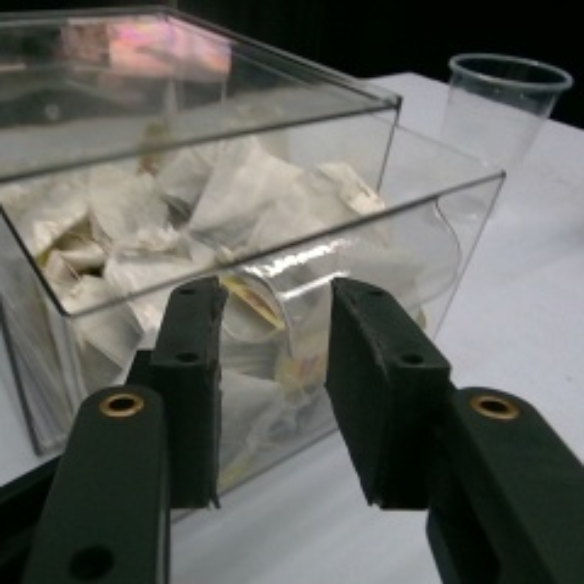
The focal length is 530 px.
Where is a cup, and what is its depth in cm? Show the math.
Location: (509, 88)
Edges: (451, 82), (542, 124)
Apparent size = sqrt((542 - 451)^2 + (124 - 82)^2) = 100 px
Actual size ≈ 5.9 cm
Depth = focal length * actual size / apparent size = 530 * 5.9 / 100 = 31.3 cm
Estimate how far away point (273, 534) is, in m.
0.177
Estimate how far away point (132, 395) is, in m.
0.072
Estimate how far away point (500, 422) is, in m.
0.067
